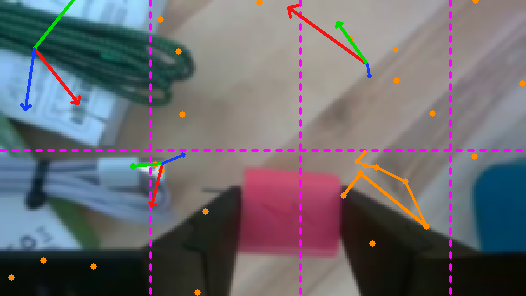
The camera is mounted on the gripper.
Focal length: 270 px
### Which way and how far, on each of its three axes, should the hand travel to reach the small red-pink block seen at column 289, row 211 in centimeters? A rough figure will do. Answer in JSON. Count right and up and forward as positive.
{"right_cm": 0, "up_cm": 0, "forward_cm": -1}

